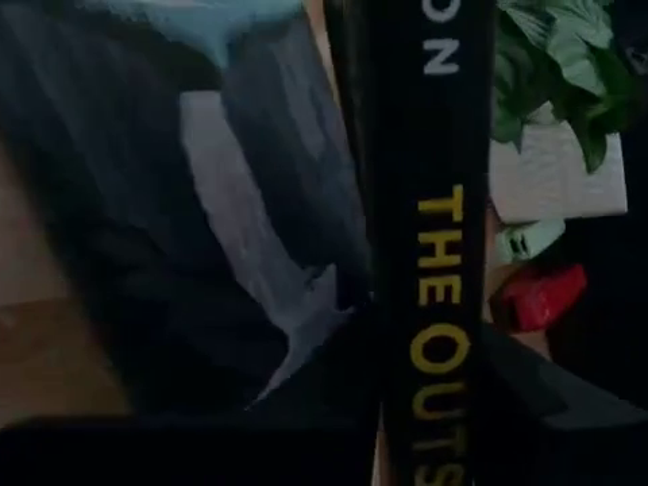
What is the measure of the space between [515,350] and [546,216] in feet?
1.28

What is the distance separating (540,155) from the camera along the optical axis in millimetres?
386

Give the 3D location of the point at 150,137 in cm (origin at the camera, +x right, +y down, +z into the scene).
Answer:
(-5.5, -3.4, 14.7)

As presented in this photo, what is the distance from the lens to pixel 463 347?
7.0cm

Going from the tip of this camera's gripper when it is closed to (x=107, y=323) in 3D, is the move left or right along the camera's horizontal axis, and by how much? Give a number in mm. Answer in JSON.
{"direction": "left", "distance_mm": 84}

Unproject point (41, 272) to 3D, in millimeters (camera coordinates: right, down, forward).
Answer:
(-80, 8, 131)

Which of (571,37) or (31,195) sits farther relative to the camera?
(571,37)

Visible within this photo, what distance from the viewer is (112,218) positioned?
0.14 m

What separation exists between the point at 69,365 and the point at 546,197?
404 mm

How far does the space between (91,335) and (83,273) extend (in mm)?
18

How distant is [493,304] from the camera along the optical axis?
1.286ft

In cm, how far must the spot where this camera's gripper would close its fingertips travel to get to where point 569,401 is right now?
5.2

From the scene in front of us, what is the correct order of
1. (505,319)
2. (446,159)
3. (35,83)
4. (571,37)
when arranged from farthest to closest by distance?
1. (505,319)
2. (571,37)
3. (35,83)
4. (446,159)

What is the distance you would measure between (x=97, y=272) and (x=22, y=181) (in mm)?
32

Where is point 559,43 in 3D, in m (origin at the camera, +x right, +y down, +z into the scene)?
(0.129, -0.109, 0.226)

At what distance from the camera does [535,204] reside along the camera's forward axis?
0.41 meters

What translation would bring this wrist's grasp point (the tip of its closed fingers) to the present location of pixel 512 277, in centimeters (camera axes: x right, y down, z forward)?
(17.7, 1.6, 33.4)

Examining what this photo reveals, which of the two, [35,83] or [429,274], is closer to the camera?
[429,274]

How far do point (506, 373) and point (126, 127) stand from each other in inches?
5.11

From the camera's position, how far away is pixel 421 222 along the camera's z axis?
63mm

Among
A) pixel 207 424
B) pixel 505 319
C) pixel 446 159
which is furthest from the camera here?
pixel 505 319

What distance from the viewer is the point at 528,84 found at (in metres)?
0.25

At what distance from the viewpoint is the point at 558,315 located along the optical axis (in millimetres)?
404

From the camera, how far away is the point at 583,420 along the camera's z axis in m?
0.05

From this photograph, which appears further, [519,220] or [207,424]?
[519,220]

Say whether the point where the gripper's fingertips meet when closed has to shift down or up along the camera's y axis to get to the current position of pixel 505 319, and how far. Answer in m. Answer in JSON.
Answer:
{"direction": "down", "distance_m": 0.050}

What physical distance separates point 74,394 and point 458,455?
109 mm
